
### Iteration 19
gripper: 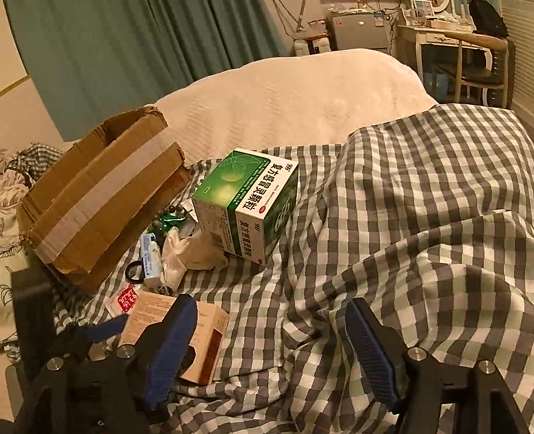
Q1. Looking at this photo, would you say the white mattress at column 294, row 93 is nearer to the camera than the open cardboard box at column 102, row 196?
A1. no

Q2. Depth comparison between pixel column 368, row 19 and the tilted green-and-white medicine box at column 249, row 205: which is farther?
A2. pixel column 368, row 19

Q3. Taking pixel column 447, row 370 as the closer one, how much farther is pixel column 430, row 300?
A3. about 61 millimeters


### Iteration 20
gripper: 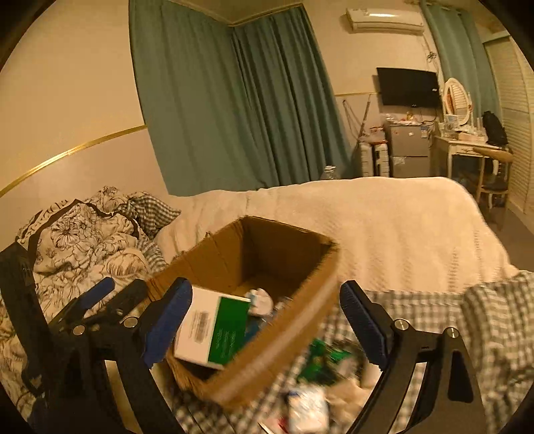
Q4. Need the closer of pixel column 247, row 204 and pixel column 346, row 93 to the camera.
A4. pixel column 247, row 204

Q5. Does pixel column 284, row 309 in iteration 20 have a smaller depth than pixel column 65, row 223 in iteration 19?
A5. yes

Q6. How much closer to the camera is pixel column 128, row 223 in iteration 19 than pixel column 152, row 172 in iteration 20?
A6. 581 millimeters

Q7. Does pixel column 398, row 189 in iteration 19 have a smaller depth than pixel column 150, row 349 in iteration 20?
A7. no

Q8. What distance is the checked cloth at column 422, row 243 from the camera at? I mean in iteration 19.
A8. about 179 millimeters

